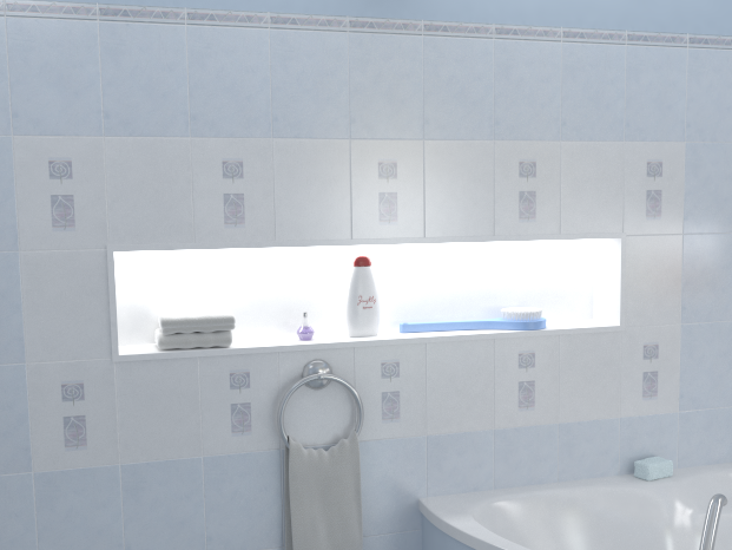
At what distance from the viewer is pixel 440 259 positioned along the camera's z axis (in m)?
3.73

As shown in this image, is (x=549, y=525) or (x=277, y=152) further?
(x=549, y=525)

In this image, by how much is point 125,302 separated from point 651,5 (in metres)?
2.08

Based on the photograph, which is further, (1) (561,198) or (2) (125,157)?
(1) (561,198)

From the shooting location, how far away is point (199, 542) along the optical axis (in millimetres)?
3361

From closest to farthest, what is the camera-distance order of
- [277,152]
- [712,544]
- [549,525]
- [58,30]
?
[712,544] < [58,30] < [277,152] < [549,525]

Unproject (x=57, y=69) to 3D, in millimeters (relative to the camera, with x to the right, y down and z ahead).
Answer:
(-895, -595, 3143)

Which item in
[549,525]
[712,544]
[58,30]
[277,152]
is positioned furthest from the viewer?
[549,525]

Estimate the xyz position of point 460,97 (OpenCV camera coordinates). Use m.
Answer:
(0.32, -0.59, 3.51)

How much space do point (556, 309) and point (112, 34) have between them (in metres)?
1.82

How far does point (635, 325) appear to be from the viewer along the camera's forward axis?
3.77 meters

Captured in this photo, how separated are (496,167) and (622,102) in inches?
21.1

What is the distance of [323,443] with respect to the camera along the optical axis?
136 inches

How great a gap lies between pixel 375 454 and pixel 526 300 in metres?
0.83

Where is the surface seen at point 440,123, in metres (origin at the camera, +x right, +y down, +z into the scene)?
(0.25, -0.50, 3.49)

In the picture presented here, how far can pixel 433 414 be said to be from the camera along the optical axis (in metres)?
3.56

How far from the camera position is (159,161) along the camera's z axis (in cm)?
324

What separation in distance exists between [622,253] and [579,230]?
7.6 inches

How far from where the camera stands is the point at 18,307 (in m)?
3.16

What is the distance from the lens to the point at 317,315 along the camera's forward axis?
11.9ft

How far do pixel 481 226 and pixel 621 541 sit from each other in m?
1.21

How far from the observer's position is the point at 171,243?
327 cm

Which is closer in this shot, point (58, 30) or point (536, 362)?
point (58, 30)
